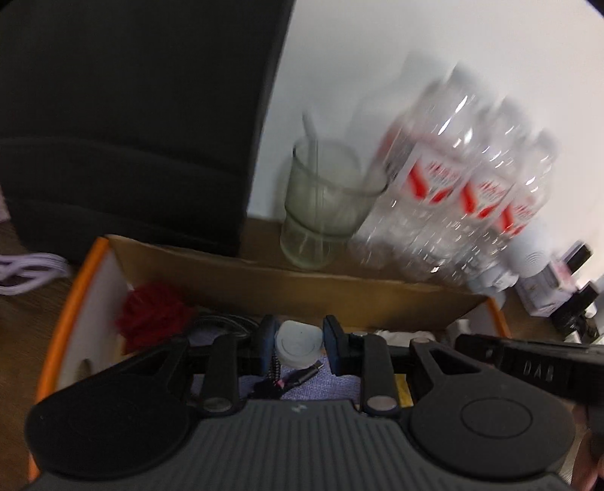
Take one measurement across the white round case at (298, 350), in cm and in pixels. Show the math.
Real span: about 2.3 cm
Edges: (296, 369), (302, 322)
Apparent span = sqrt((302 - 296)^2 + (369 - 322)^2) = 47 px
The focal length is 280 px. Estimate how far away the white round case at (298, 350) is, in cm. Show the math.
Distance = focal length * real span / apparent span = 280 * 2.3 / 47 = 13.7 cm
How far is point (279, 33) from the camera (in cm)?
10.0
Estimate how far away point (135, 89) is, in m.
0.116
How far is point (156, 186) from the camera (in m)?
0.164
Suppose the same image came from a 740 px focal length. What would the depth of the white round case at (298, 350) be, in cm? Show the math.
Distance = focal length * real span / apparent span = 740 * 2.3 / 47 = 36.2 cm
